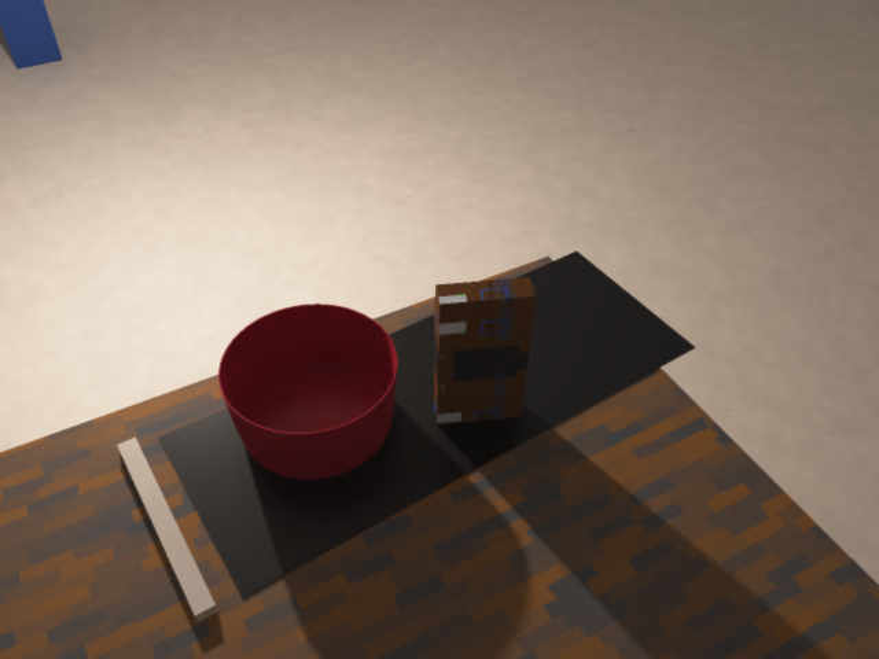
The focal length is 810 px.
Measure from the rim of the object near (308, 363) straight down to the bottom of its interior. 8.3 cm
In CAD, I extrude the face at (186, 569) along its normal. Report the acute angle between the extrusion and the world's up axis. 0°
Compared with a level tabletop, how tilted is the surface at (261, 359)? 83°
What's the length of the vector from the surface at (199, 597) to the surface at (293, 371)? 29.0 cm
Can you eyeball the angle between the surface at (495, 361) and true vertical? 0°
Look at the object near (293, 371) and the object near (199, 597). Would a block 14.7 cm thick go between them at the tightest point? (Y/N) N
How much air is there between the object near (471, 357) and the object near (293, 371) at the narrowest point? 4.0 cm
